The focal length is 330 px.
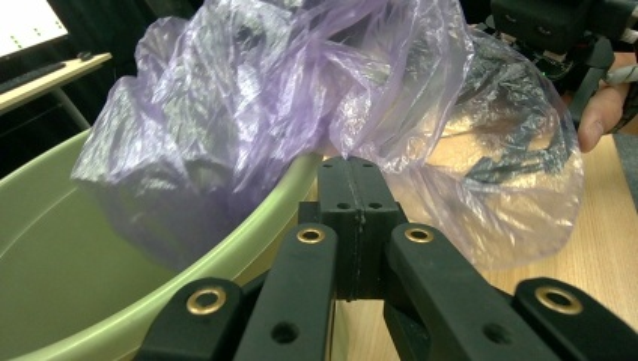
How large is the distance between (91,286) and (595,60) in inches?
13.59

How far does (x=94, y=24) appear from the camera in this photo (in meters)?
1.759

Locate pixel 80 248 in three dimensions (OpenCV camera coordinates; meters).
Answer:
(-0.174, 0.050, 0.235)

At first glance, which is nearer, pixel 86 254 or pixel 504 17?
pixel 504 17

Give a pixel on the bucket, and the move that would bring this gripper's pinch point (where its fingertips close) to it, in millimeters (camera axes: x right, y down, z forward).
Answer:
(45, 248), offset (-193, 44, 106)

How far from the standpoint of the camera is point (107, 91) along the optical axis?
1959 mm

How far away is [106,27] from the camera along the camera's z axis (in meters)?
1.803

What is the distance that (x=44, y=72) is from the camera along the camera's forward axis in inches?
57.23

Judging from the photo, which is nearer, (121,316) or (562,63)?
(121,316)

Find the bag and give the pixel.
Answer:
(301, 91)

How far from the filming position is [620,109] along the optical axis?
0.644ft

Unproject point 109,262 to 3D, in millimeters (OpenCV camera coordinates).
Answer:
(-161, 63, 249)

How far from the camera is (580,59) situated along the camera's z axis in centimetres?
16.9

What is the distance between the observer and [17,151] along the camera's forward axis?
63.46 inches

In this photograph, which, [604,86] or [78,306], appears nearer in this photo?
[604,86]

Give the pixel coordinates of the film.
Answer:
[501, 136]

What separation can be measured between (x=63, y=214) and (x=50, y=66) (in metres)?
1.779

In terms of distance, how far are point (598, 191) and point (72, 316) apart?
0.462 m

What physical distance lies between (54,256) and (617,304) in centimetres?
40.5

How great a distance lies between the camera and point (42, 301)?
0.205m
